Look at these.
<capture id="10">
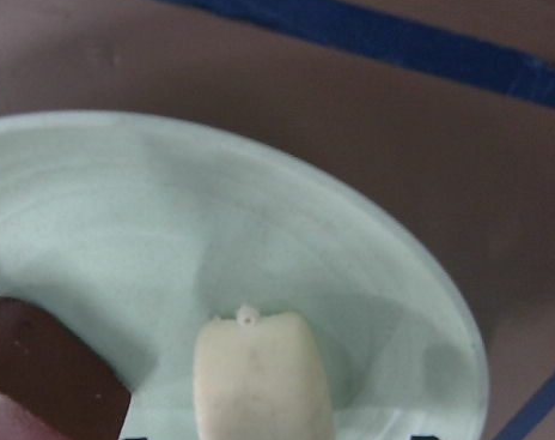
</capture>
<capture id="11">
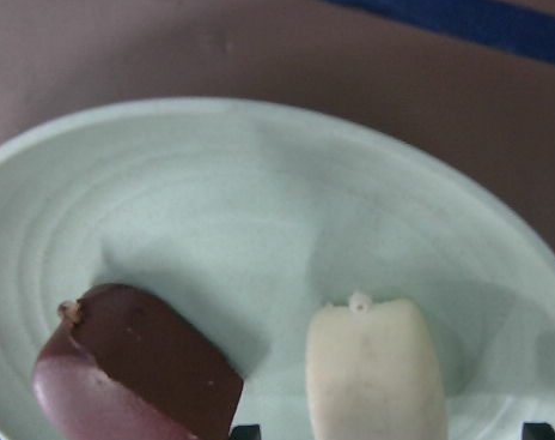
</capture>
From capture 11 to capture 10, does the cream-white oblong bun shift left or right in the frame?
Left.
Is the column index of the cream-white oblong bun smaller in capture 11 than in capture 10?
No.
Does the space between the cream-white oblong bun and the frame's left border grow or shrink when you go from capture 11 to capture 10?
Shrink.
